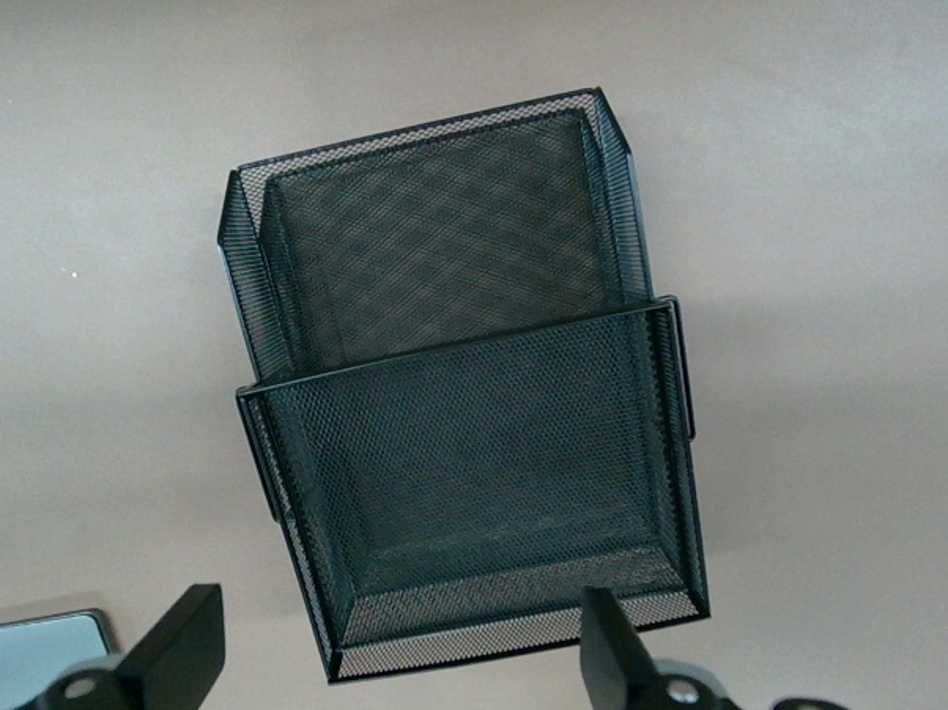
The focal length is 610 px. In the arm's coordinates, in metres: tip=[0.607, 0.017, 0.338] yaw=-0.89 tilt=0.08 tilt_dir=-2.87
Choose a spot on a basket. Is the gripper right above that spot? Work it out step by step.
Basket: pixel (470, 394)
Where the gripper would land: (443, 376)
Offset right in the picture ≈ 0.021 m
Offset up in the picture ≈ -0.013 m
Picture right, in the arm's axes = (cos(yaw), sin(yaw)) = (cos(-0.89), sin(-0.89)) = (0.629, -0.777)
Picture up, in the arm's axes = (-sin(yaw), cos(yaw)) = (0.777, 0.629)
Move = offset right × picture right + offset up × picture up = 0.021 × (0.629, -0.777) + (-0.013) × (0.777, 0.629) = (0.003, -0.024) m
Target = tip + move = (0.607, 0.017) + (0.003, -0.024) = (0.610, -0.007) m
Length of the move = √(0.003² + (-0.024)²) = 0.024 m
Lined up (within 0.02 m)? 0.024 ≥ 0.02, so no
